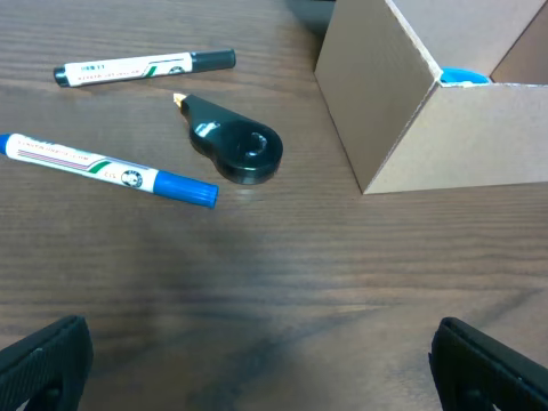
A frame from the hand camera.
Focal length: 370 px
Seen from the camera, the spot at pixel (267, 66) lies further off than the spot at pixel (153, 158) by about 7.8cm.
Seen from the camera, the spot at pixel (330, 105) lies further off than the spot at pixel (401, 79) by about 9.4cm.
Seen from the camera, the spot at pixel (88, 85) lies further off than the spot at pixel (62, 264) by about 7.7cm.
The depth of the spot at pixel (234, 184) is 25.1cm.
